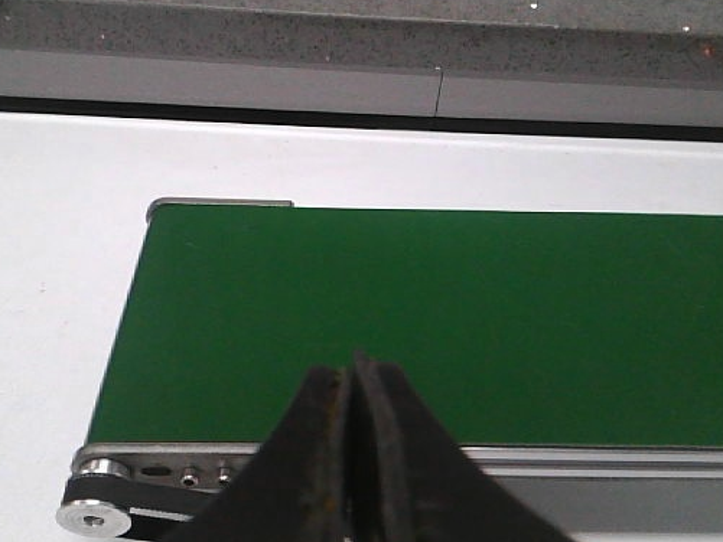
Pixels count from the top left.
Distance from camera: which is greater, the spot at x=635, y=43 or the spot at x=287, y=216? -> The spot at x=635, y=43.
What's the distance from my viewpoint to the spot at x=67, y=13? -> 20.0 in.
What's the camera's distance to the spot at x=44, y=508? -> 13.2 in.
